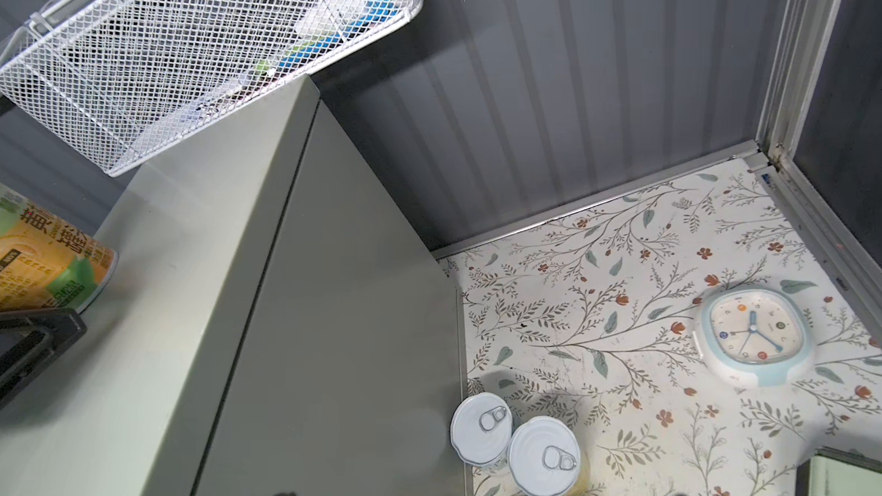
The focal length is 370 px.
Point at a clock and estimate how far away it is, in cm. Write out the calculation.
Pixel: (753, 342)
Endpoints: (740, 287), (765, 386)
Size in pixels = sqrt((765 - 740)^2 + (386 - 287)^2) = 102 px
Actual size ≈ 10.2 cm
Distance from the camera = focal length * actual size / size in pixels = 370 * 10.2 / 102 = 37.0 cm
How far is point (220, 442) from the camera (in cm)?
17.9
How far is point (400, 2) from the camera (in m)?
0.31
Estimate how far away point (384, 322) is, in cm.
35.7
